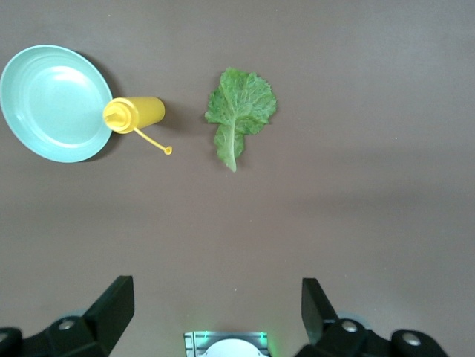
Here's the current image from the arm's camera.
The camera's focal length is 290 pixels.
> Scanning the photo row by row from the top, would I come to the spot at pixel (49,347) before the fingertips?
no
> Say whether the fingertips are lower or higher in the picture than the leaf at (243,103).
lower
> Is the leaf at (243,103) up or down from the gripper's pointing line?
up
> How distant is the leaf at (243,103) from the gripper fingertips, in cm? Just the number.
38.1
